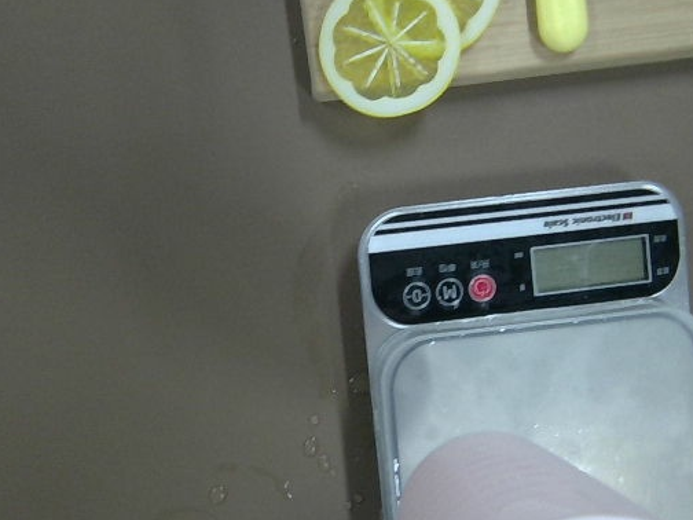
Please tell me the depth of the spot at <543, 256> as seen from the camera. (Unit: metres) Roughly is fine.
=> About 0.28 m.
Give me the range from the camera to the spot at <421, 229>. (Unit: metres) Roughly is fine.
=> It's 0.27 m away.
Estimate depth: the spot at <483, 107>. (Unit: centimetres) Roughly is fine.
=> Roughly 30 cm.
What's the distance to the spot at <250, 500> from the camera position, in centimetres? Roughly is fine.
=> 29 cm from the camera.
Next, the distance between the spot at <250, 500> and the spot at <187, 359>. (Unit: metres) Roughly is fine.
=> approx 0.07 m
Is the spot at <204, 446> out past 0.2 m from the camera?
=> Yep
